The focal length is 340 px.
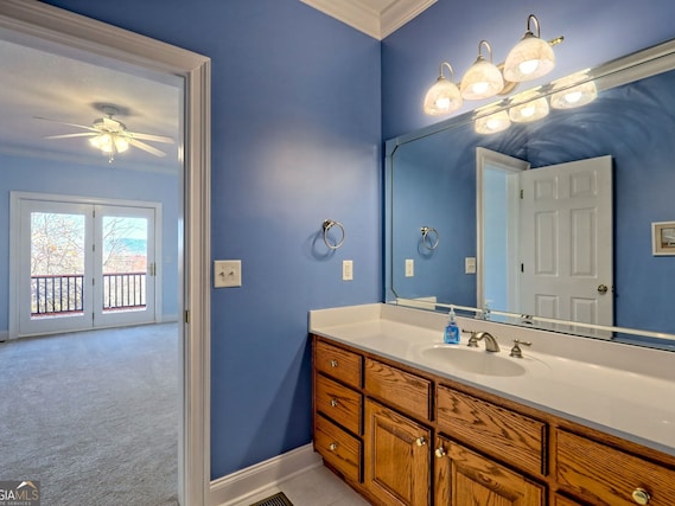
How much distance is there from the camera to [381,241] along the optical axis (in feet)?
7.30

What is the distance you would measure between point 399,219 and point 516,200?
0.74 m

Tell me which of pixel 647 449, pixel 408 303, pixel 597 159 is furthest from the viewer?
pixel 408 303

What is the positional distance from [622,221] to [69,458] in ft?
9.92

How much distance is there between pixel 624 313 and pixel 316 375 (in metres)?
1.42

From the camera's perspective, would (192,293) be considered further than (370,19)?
No

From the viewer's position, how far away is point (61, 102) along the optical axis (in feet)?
10.9

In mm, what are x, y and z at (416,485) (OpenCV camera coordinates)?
(306, 891, 1291)

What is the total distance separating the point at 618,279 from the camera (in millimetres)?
1250

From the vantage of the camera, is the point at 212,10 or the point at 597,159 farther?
the point at 212,10

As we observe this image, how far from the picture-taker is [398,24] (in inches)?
82.5

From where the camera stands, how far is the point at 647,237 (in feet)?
3.85

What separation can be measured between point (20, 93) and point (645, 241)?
15.1 ft

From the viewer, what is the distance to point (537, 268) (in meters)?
1.49

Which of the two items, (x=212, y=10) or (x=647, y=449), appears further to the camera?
(x=212, y=10)

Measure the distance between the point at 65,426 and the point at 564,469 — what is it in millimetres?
2948

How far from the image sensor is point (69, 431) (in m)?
2.29

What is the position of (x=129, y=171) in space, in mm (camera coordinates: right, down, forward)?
(-3320, -1313, 5490)

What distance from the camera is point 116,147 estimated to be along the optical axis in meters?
3.61

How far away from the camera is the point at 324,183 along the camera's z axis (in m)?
1.97

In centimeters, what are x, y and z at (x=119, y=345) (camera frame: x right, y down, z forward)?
(-280, 119, 441)

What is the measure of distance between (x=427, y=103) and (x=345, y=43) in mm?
721

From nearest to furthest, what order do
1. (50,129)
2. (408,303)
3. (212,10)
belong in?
(212,10), (408,303), (50,129)
